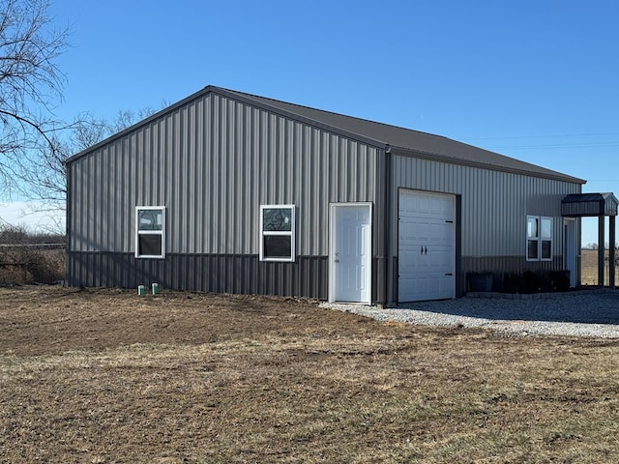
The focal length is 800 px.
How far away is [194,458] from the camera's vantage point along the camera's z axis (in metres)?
5.89

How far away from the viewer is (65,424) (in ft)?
22.4

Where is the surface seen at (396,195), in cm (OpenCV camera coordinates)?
(180, -75, 1664)

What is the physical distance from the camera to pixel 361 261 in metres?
16.8

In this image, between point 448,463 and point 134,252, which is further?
point 134,252

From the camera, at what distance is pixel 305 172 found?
17422 mm

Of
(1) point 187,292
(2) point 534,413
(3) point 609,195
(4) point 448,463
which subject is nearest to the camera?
(4) point 448,463

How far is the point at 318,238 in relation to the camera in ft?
56.6

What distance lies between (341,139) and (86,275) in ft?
27.1

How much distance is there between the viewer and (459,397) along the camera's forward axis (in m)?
7.75

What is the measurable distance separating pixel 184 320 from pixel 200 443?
834 cm

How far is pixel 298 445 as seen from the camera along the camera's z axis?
6227mm

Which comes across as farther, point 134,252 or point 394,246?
point 134,252

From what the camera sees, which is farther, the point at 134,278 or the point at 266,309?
the point at 134,278

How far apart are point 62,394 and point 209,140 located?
11.7 m

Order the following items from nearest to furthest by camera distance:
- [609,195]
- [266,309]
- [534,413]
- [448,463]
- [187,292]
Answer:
[448,463]
[534,413]
[266,309]
[187,292]
[609,195]

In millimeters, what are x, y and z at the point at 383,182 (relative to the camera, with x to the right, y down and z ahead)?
(1512, -1018, 16359)

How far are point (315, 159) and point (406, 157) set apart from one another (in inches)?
76.7

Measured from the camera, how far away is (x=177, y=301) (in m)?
17.7

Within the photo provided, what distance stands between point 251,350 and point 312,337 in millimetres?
1636

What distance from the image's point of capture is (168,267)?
19578 mm

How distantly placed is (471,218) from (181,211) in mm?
7047

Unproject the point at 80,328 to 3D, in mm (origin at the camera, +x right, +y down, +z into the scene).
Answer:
(-3872, 1629, 13555)
